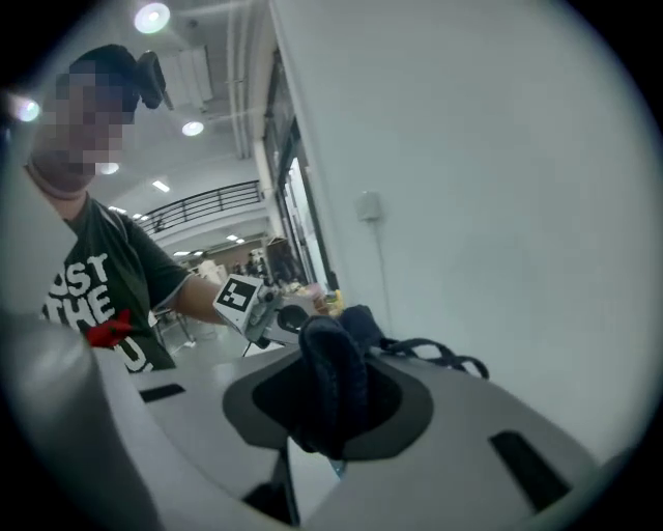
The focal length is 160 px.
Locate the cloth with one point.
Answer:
(333, 384)

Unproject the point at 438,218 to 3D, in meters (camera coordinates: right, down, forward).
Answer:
(0.238, -0.109, 0.307)

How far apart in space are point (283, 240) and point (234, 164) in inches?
129.31

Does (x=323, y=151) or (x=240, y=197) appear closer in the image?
(x=323, y=151)

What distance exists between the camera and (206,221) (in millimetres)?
3746

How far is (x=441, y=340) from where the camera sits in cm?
36.8

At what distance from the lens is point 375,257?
564 millimetres

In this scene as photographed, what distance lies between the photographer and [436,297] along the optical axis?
365mm

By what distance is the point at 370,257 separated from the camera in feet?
1.94

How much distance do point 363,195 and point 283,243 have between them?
2.97 metres

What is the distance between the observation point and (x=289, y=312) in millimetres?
265

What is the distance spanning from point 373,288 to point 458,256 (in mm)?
375

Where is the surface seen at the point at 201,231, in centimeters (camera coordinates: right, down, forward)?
(-388.6, -102.0, 374.1)

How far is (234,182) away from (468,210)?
215.67 inches

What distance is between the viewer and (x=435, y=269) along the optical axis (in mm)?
351

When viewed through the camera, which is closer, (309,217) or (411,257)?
(411,257)

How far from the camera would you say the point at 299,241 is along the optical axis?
257.6cm

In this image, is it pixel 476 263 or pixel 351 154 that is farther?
pixel 351 154
